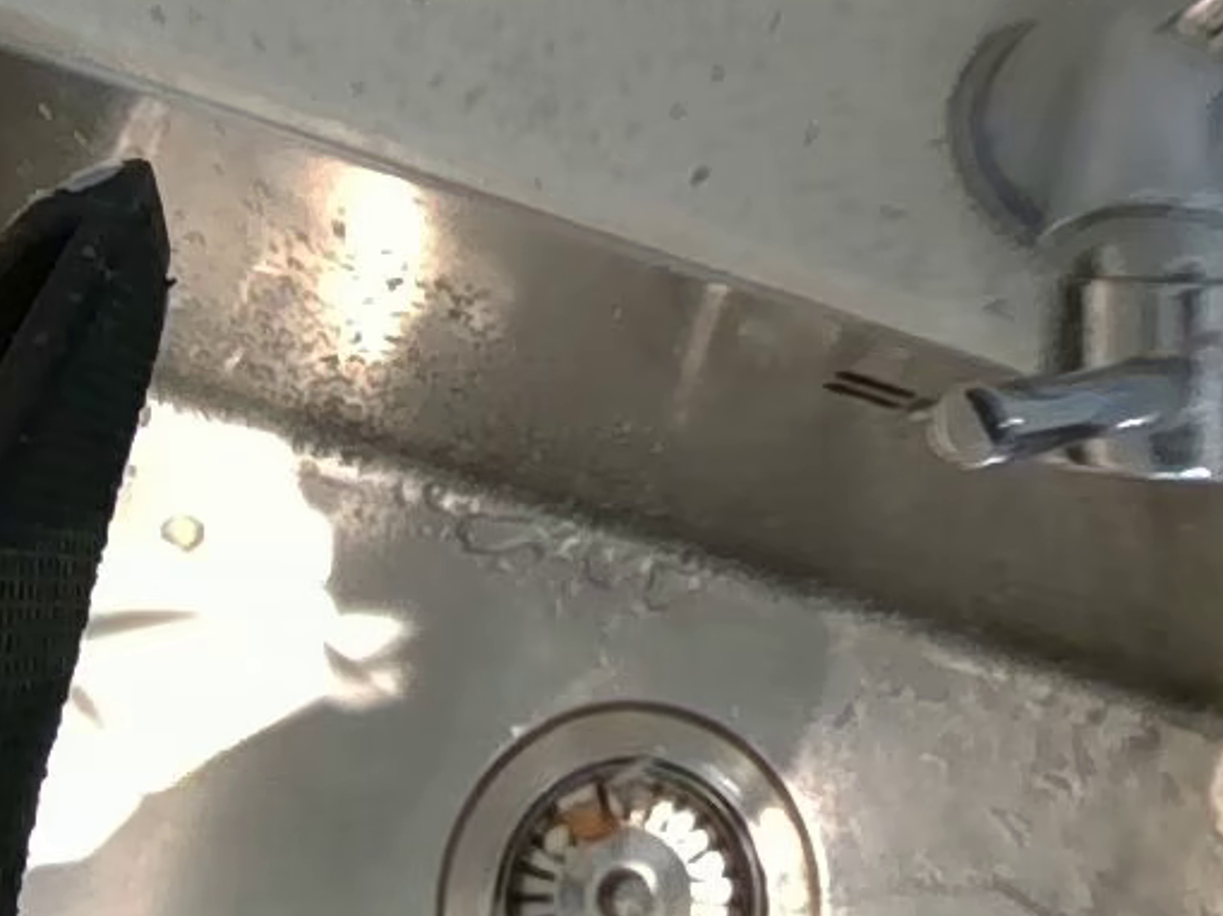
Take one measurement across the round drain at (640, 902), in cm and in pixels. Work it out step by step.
Real span ~ 12.3 cm
Edges: (442, 902), (816, 902)
Span in pixels = 816 - 442 = 374 px
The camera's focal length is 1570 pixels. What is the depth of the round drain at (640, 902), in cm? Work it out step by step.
Depth = focal length * real span / span in pixels = 1570 * 12.3 / 374 = 51.6 cm
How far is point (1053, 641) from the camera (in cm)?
52.9
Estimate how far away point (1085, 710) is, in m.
0.546
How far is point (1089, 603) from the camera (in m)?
0.488
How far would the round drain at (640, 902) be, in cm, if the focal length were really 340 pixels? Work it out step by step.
Depth = focal length * real span / span in pixels = 340 * 12.3 / 374 = 11.2 cm
